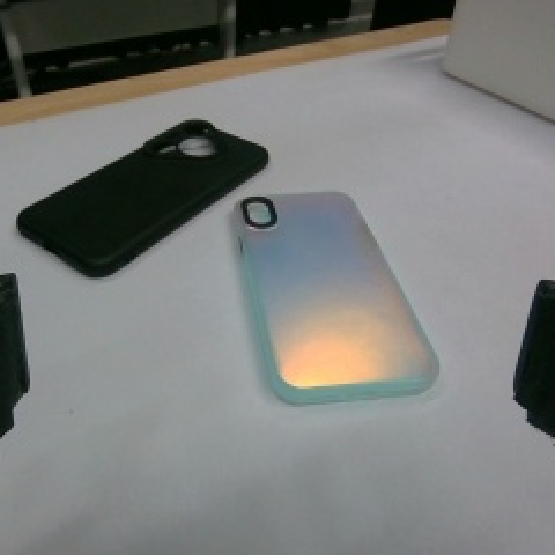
Q1. The iridescent case at (329, 297) is fixed in place; which horizontal direction should the black case at (139, 197) be shifted to reach it?
A: right
B: left
A1. A

Q2. With respect to the iridescent case at (329, 297), does the black case at (139, 197) appear down or up in the frame?
A: up
B: down
A2. A

Q3. Would a 2 inches gap between the fingers be wide enough for the iridescent case at (329, 297)?
A: No
B: Yes
A3. A

